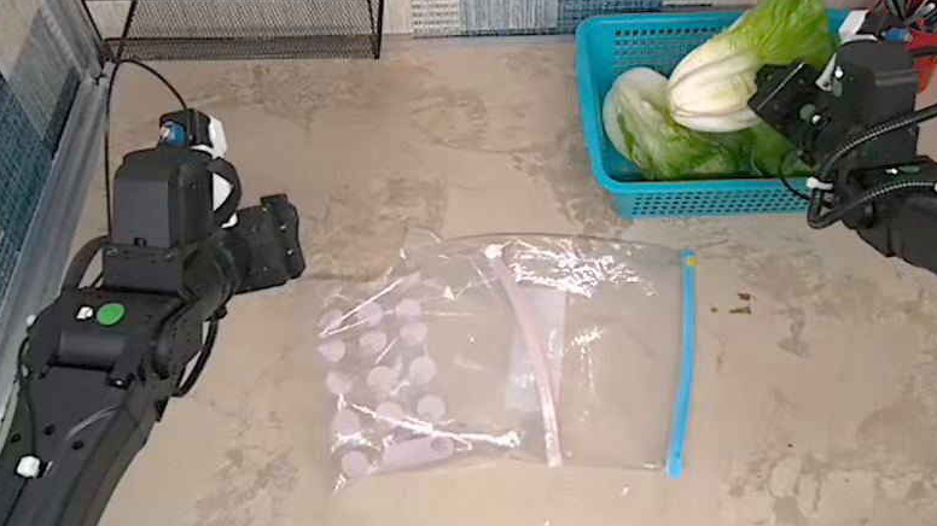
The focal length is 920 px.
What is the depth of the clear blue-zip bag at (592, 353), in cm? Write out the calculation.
True size ≈ 24.5 cm
Edge pixels: (588, 468), (597, 238)
Apparent size = √((597 - 588)² + (468 - 238)²) = 230 px
Depth = focal length · true size / apparent size = 920 · 24.5 / 230 = 98.0 cm
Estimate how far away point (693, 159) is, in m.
0.995
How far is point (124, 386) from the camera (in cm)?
50.5
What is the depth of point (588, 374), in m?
0.927
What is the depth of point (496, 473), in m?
0.847
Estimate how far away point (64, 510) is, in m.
0.461
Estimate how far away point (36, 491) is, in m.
0.460
